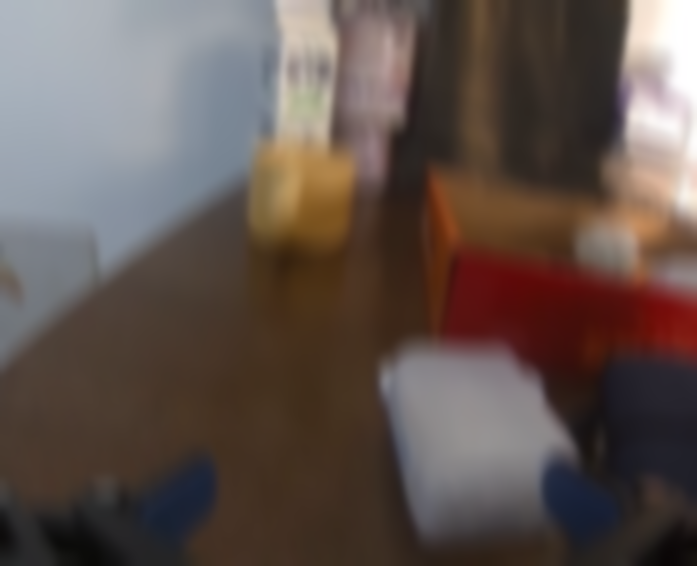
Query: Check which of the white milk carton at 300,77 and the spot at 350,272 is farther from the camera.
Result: That's the white milk carton at 300,77.
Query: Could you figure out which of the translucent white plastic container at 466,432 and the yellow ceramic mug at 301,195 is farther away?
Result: The yellow ceramic mug is the farther one.
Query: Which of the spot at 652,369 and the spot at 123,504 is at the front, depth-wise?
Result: That's the spot at 123,504.
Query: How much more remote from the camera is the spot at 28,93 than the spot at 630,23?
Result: Looks like 179 millimetres.
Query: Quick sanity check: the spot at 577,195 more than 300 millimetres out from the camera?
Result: yes
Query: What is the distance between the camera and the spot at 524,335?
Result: Estimated at 280 millimetres.
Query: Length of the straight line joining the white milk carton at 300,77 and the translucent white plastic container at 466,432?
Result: Around 504 millimetres.
